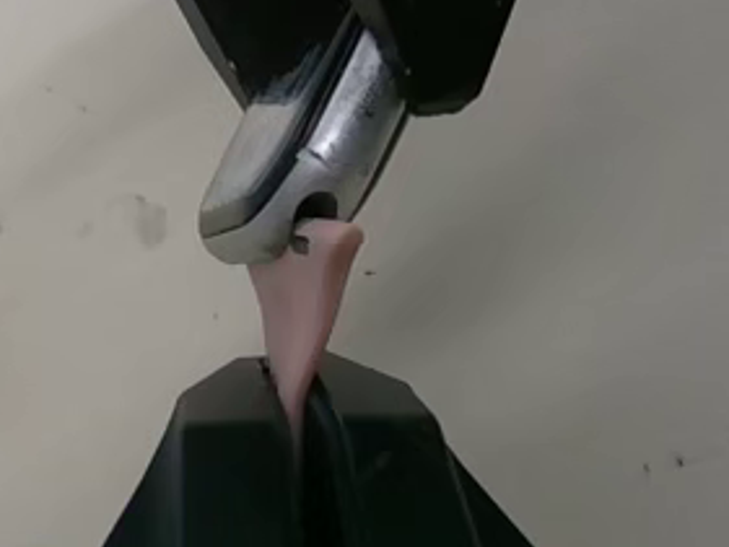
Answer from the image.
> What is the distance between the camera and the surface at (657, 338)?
16.7 centimetres.
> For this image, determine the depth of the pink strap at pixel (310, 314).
It's about 9.2 centimetres away.
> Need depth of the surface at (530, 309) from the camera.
About 17.9 centimetres from the camera.
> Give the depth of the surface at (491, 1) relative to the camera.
That's 9.2 centimetres.
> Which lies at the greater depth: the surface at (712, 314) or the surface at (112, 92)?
the surface at (112, 92)
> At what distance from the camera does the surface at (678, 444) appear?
15.7 centimetres or so.
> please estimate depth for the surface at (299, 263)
That's 9.3 centimetres.
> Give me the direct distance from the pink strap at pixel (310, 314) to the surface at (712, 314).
Looks like 9.4 centimetres.
